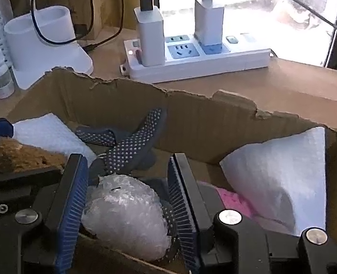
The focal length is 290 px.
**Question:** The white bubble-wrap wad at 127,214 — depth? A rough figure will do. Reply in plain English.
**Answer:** Around 15 cm.

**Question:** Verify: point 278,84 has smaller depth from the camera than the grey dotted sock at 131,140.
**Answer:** No

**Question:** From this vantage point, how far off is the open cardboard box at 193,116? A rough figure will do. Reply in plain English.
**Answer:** About 23 cm from the camera.

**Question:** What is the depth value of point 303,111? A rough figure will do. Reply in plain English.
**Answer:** Looks like 31 cm.

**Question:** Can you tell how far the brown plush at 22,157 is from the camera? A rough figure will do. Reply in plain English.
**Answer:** Estimated at 18 cm.

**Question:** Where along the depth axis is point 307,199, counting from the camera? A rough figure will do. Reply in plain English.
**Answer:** 16 cm, roughly.

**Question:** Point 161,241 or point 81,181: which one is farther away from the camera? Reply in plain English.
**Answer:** Point 161,241 is the more distant one.

